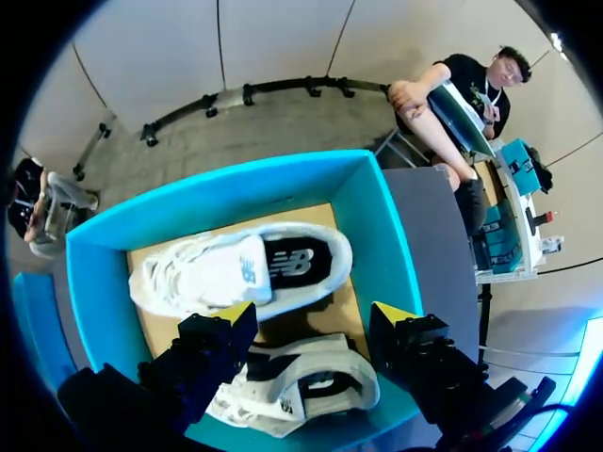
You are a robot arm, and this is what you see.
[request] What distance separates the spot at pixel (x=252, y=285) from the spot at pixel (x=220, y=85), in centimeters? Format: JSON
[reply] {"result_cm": 149.5}
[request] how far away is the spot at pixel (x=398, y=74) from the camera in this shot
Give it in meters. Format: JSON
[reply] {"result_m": 1.338}
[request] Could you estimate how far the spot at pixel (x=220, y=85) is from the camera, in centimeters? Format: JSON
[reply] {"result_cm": 100.0}
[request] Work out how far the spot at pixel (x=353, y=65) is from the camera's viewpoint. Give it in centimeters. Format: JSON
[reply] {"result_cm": 119.4}
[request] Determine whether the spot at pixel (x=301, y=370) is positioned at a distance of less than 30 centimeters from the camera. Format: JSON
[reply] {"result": true}
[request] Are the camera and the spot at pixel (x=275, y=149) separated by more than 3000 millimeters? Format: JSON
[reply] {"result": false}
